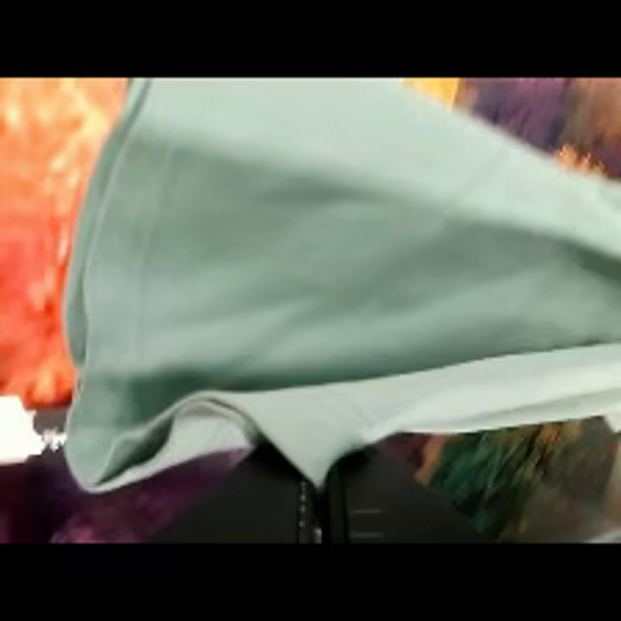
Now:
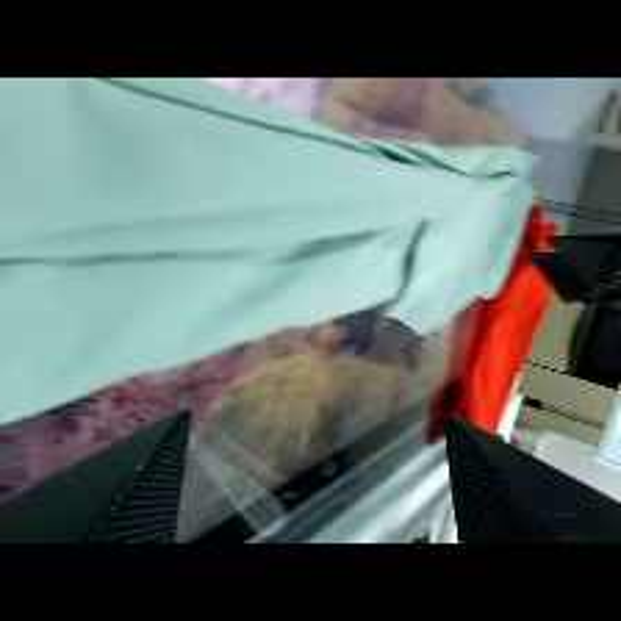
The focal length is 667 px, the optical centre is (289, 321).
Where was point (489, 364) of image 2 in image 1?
out of view
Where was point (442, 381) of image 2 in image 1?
out of view
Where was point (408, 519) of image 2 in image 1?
out of view
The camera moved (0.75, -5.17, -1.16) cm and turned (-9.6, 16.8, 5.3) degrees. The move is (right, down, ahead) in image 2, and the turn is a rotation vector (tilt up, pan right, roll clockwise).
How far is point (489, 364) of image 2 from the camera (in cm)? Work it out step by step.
In image 1: out of view, so can't triangulate
Estimated depth: about 80.1 cm
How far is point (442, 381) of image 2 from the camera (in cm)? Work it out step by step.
In image 1: out of view, so can't triangulate
Estimated depth: about 78.9 cm
